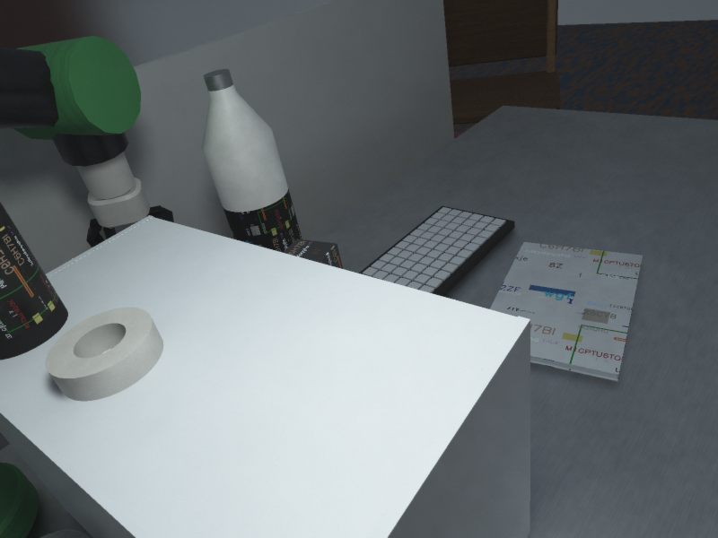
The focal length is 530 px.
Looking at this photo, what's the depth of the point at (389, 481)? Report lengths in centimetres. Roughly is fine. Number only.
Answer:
23
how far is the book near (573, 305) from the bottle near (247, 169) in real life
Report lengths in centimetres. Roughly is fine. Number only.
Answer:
41
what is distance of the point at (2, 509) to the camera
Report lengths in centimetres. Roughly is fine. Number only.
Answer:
49
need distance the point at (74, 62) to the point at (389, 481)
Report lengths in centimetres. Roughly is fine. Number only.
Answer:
49
